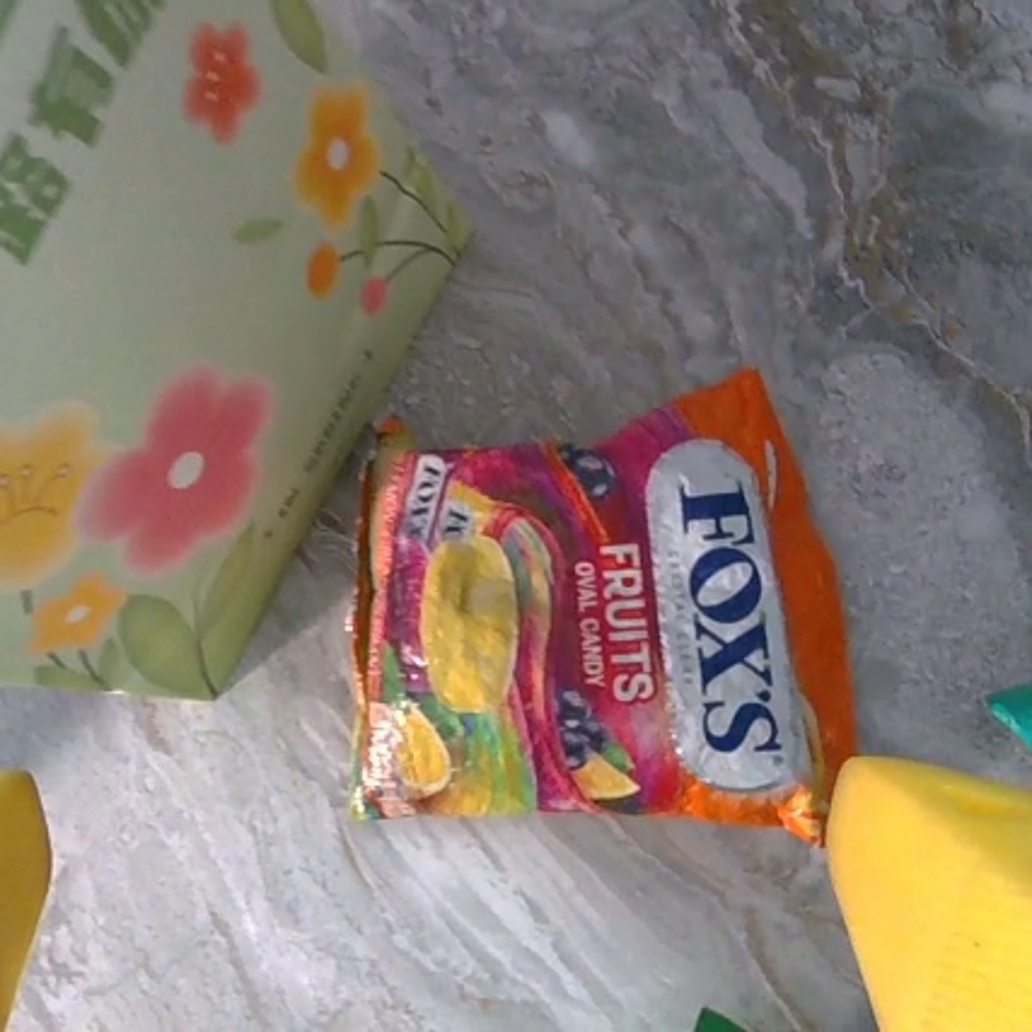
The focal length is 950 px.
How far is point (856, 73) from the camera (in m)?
0.328
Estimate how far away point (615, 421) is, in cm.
32.8
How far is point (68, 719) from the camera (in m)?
0.380
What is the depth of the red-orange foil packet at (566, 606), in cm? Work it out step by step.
Actual span ≈ 14.9 cm
Edges: (356, 606), (839, 606)
Apparent span = 839 - 356 = 483 px
Distance from the camera = focal length * actual span / apparent span = 950 * 14.9 / 483 = 29.3 cm
